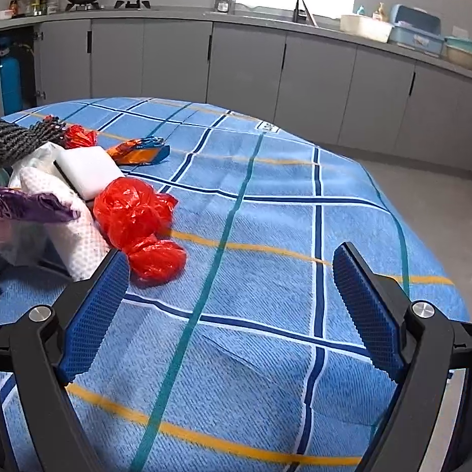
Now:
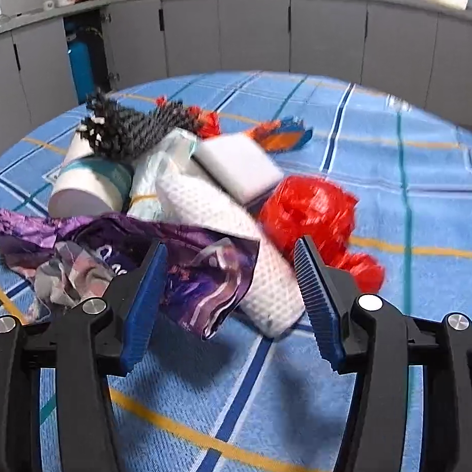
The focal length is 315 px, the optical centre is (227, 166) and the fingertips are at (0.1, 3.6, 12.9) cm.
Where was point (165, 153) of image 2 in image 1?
[37, 160]
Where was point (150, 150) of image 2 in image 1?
[24, 158]
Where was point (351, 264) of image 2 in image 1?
[153, 247]
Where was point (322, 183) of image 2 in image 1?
[139, 183]
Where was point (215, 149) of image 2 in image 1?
[69, 157]
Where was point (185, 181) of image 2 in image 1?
[41, 181]
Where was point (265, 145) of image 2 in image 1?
[127, 159]
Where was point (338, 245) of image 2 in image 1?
[143, 231]
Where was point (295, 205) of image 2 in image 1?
[113, 198]
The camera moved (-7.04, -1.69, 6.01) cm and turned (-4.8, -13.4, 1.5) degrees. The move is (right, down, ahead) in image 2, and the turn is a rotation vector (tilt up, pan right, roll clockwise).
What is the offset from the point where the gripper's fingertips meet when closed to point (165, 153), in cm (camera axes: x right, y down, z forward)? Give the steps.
Match in image 1: (37, 160)
Lens distortion: too large to triangulate
Depth by eye ≈ 23.8 cm
Right of the camera = (x − centre x) × depth / focal length = (165 − 227) × 23.8 / 315 = -4.7 cm
Down from the camera = (y − centre y) × depth / focal length = (153 − 166) × 23.8 / 315 = -1.0 cm
Offset = (right, down, depth) − fingertips = (-4.7, -1.0, 23.8) − (0.1, 3.6, 12.9) = (-4.8, -4.6, 10.9) cm
Between the fingers? no
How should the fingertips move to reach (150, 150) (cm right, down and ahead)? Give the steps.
Match in image 1: (24, 158)
Lens distortion: too large to triangulate
Depth by eye ≈ 23.3 cm
Right of the camera ≈ -5.9 cm
Down from the camera ≈ -1.2 cm
Offset = (right, down, depth) − fingertips = (-5.9, -1.2, 23.3) − (0.1, 3.6, 12.9) = (-6.0, -4.8, 10.4) cm
Between the fingers? no
